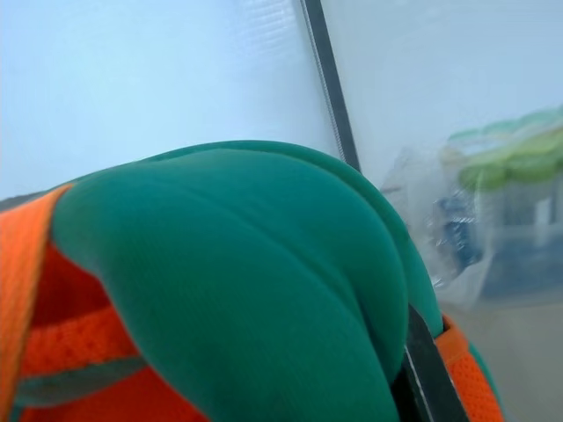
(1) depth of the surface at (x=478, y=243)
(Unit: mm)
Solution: 308 mm
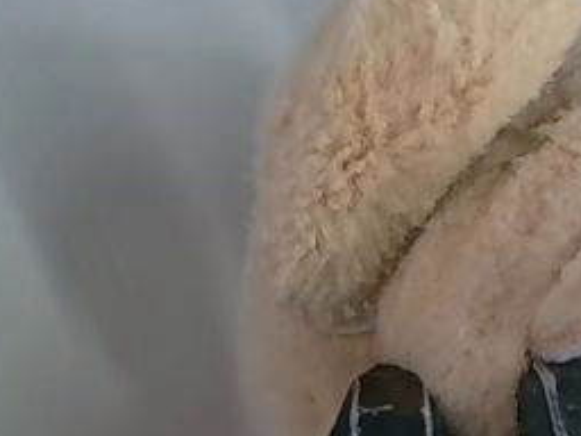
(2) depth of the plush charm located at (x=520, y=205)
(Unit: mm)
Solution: 88 mm
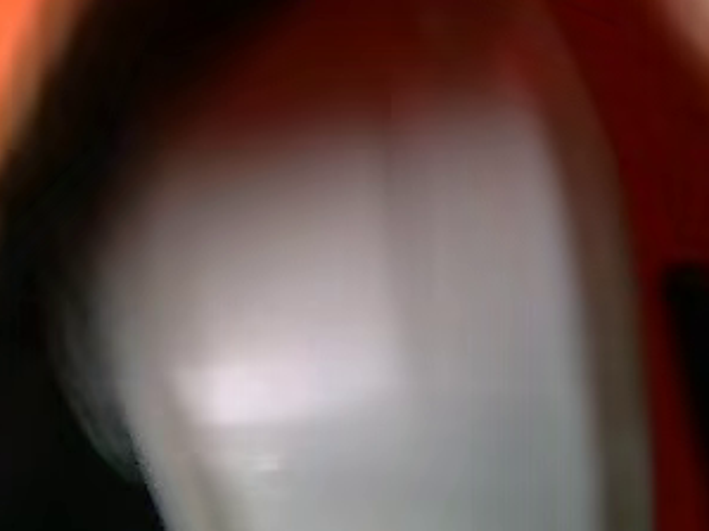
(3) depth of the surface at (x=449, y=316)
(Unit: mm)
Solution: 56 mm
